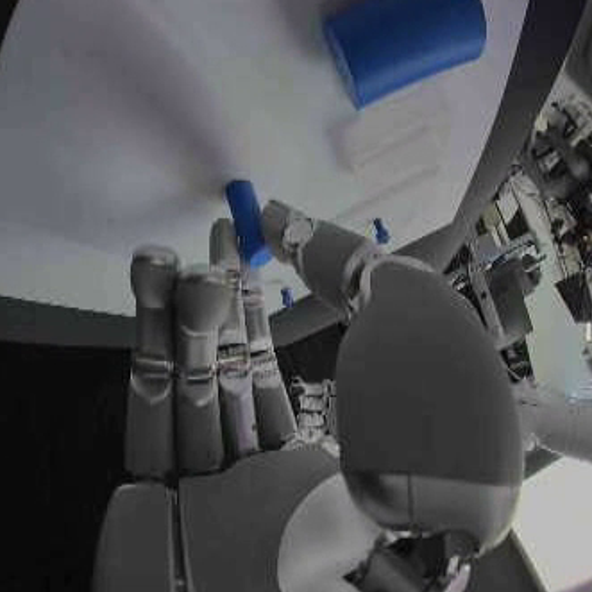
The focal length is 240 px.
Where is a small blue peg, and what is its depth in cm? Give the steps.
Location: (244, 220)
Edges: (237, 179), (258, 268)
Size in the image = √((258 - 237)² + (268 - 179)²) = 91 px
Real size ≈ 4.5 cm
Distance from the camera = focal length × real size / size in the image = 240 × 4.5 / 91 = 11.9 cm
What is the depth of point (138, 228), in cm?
13.1
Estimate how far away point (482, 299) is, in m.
1.057
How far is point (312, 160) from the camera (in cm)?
14.4
